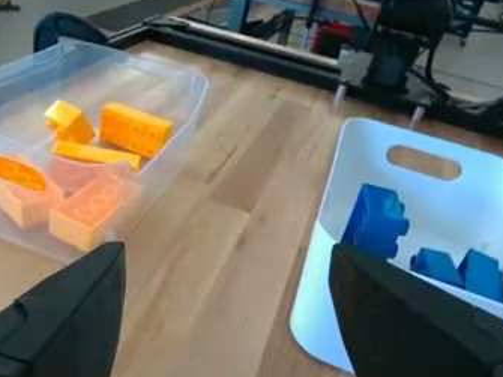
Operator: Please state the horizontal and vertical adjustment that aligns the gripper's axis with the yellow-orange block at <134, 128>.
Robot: Left by 6.2 centimetres / down by 4.5 centimetres
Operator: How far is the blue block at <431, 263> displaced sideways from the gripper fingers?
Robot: Right by 14.0 centimetres
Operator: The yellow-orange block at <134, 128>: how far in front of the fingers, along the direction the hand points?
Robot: 32.1 centimetres
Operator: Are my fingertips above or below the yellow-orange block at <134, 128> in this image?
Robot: Below
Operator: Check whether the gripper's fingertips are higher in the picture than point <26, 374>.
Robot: Yes
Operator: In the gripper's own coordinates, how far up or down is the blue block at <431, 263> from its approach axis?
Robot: Down by 9.6 centimetres
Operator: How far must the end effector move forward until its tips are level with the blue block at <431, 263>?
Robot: 17.4 centimetres
